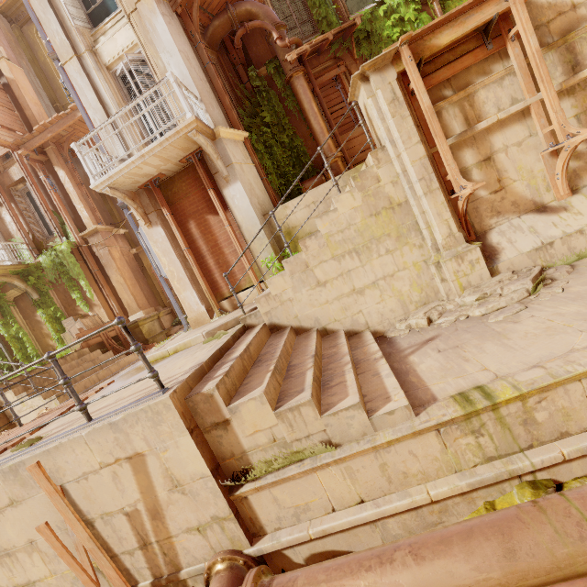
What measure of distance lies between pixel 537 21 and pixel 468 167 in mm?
2534

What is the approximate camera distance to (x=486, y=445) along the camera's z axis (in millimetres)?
3023

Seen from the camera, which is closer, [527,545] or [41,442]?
[527,545]

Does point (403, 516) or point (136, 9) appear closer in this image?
point (403, 516)

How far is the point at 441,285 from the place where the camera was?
5488 millimetres

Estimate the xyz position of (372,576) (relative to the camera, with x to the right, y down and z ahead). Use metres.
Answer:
(0.70, 2.51, 2.61)

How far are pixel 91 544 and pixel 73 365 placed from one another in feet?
26.0

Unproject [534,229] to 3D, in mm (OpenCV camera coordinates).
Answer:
(4339, -1149, 5289)

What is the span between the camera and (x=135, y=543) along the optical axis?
3547 millimetres

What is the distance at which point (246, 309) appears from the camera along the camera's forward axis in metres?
7.20

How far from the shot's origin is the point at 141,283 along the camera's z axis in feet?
47.1

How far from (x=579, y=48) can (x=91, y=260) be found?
16.5 meters

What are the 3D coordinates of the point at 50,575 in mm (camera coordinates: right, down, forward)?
(-3113, 3619, 3766)

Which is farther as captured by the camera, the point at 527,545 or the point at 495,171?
the point at 495,171

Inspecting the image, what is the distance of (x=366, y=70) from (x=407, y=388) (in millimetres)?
5166

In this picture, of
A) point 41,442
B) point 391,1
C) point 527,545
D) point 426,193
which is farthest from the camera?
point 391,1

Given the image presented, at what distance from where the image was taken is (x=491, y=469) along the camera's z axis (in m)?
2.98

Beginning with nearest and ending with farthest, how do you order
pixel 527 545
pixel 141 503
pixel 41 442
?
pixel 527 545 < pixel 141 503 < pixel 41 442

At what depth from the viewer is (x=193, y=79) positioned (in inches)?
311

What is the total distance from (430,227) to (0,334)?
64.8 ft

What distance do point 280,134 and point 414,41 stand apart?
5.39 m

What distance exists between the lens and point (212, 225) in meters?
8.71

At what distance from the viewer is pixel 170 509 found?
342 cm
